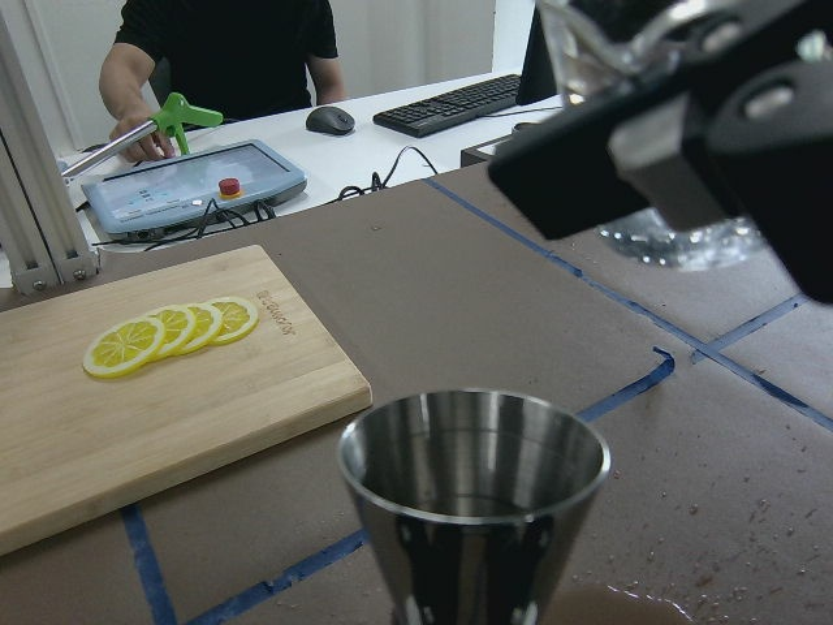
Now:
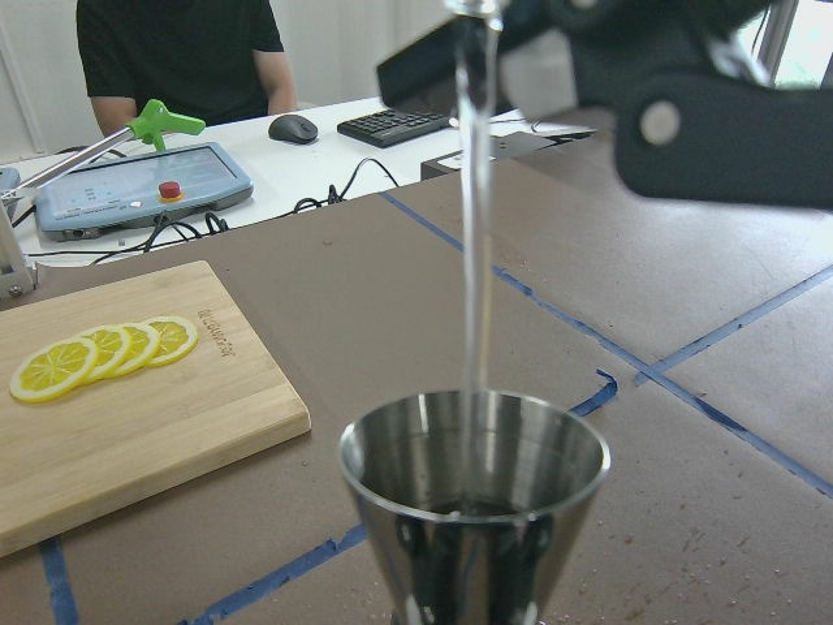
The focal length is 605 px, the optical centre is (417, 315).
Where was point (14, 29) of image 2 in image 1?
[55, 29]
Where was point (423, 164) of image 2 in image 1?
[463, 152]
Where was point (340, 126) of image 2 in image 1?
[376, 117]
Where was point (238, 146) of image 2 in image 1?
[277, 138]
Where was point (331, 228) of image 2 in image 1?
[377, 214]
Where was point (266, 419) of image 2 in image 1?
[330, 394]
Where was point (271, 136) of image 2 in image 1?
[309, 128]
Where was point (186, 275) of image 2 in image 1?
[242, 259]
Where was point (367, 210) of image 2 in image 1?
[411, 196]
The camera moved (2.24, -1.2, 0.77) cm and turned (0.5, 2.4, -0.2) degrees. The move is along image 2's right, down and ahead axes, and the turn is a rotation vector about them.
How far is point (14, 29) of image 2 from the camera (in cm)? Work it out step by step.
In image 1: (55, 29)
Lens distortion: small
Without the rotation = (55, 29) rotated by (-0.5, -2.4, 0.2) degrees = (22, 27)
Parallax in x = 22 − 14 = 8 px, too small to triangulate
Depth by eye ≈ 199.3 cm
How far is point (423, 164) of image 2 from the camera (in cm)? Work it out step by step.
In image 1: (463, 152)
Lens distortion: small
Without the rotation = (463, 152) rotated by (-0.5, -2.4, 0.2) degrees = (438, 158)
Parallax in x = 438 − 423 = 15 px
Pixels from centre = 438 − 417 = 21 px
Depth = (focal length × move right − pixels from centre × move ahead) ÷ parallax = (605 × 2.24 − 21 × 0.77) ÷ 15 = (1355.2 − 16.17) ÷ 15 = 1339.03 ÷ 15 = 89.3 cm
